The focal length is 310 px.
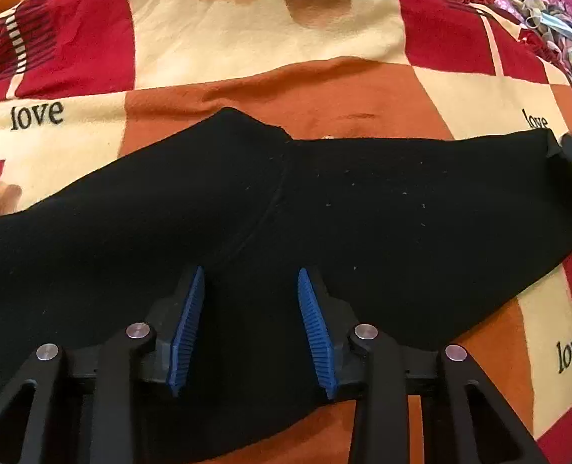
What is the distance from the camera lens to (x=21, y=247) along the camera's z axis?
9.6 centimetres

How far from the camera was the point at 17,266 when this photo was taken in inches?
3.75

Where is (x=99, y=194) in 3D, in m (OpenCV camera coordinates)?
(-0.082, -0.015, 0.117)

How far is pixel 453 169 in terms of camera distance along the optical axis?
6.71 inches

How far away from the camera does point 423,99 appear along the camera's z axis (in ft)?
0.764

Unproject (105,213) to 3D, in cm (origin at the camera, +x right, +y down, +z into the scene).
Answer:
(-7.4, -0.6, 11.1)

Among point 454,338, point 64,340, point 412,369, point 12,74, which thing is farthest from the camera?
point 12,74

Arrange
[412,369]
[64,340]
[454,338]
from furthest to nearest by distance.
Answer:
[454,338]
[64,340]
[412,369]

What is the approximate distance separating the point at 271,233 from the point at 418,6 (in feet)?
0.917

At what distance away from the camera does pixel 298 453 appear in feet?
0.360

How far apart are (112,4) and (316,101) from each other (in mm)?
200

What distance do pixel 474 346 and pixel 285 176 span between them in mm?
142

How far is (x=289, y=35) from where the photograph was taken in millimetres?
223

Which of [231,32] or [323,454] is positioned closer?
[323,454]

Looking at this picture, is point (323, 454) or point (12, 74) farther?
point (12, 74)

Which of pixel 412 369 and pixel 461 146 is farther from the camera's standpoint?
pixel 461 146

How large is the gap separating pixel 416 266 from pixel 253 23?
221 millimetres

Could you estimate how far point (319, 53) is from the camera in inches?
8.95

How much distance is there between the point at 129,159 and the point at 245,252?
0.253 ft

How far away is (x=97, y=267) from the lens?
10.8cm

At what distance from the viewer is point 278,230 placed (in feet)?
0.433

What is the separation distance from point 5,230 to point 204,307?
0.098m

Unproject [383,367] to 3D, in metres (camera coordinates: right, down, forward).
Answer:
(0.024, 0.033, 0.068)
